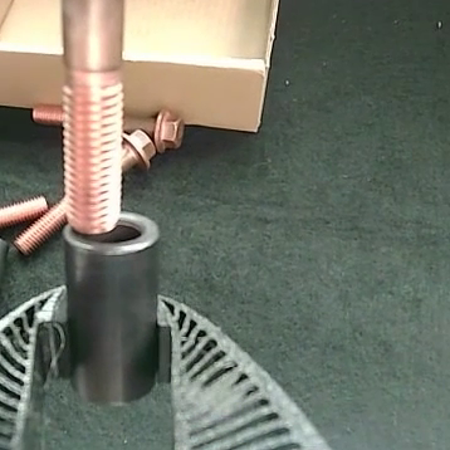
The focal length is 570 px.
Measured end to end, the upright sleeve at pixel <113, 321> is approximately 1.5 inches.
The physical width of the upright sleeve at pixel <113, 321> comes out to 0.7 inches.
